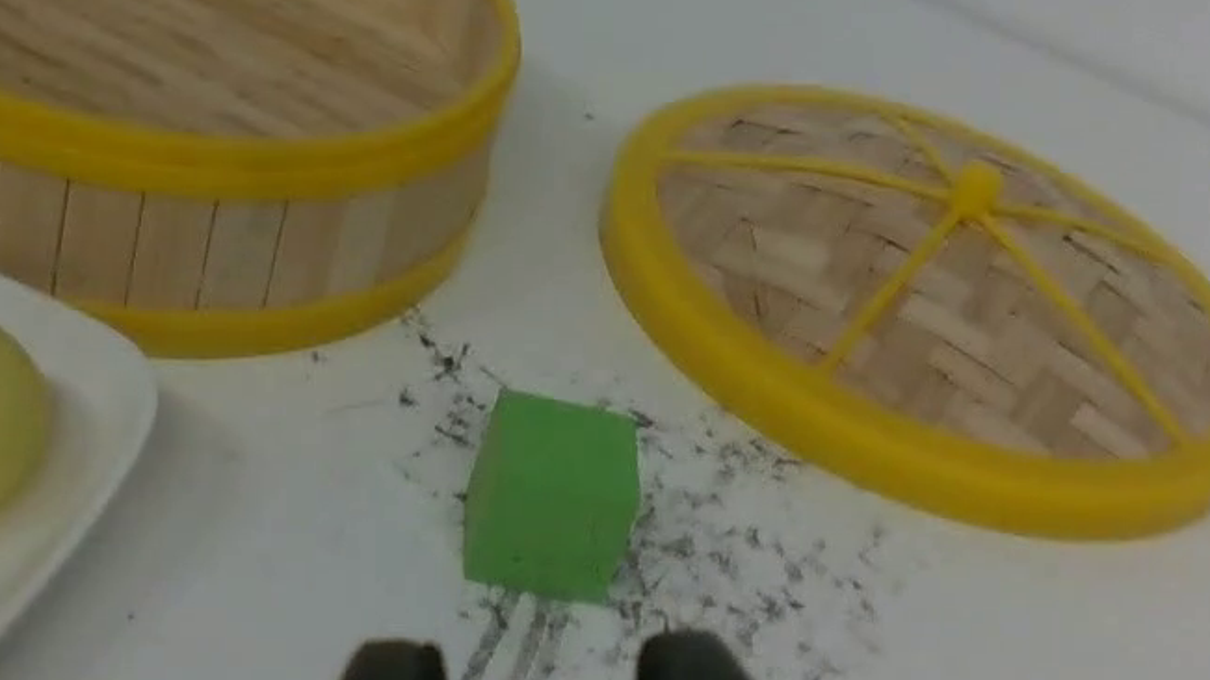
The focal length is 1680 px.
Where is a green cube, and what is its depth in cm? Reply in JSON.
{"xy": [554, 483], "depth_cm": 39.0}
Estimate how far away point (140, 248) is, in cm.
42.3
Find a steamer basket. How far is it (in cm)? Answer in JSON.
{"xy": [125, 47], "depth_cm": 51.5}
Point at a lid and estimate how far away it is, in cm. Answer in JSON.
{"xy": [909, 298], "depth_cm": 50.2}
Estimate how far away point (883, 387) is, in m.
0.477
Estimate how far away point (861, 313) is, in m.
0.494
